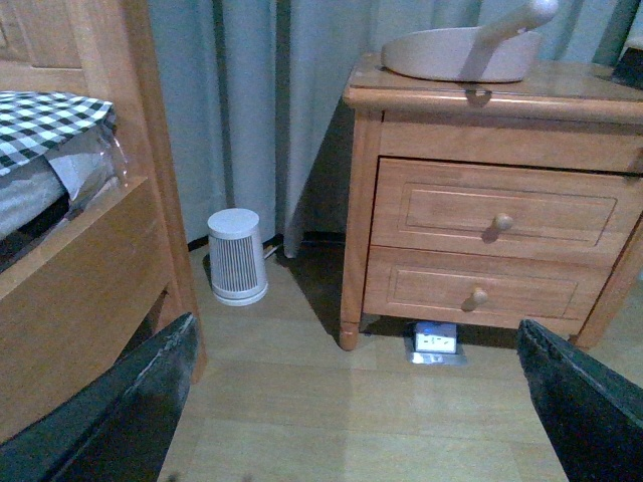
Input: What's the overall length of the small white ribbed appliance at column 238, row 255 (cm)? Answer in a sentence.
Output: It comes to about 22.2 cm.
Input: please estimate depth for the small box at column 435, row 340
(in cm) Tell me briefly.
Output: About 78.7 cm from the camera.
Input: Looking at the small white ribbed appliance at column 238, row 255, how wide is it (cm)? Tell me briefly.
Output: 11.7 cm or so.
